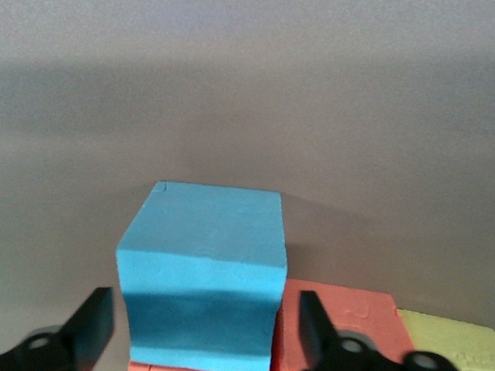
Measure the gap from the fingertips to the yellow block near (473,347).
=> 14 cm.
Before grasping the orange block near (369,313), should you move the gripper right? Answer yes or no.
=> Yes.
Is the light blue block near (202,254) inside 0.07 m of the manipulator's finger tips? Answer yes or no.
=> Yes.
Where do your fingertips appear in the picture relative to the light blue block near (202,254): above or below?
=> Below.
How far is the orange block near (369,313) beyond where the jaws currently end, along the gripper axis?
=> 1 cm.
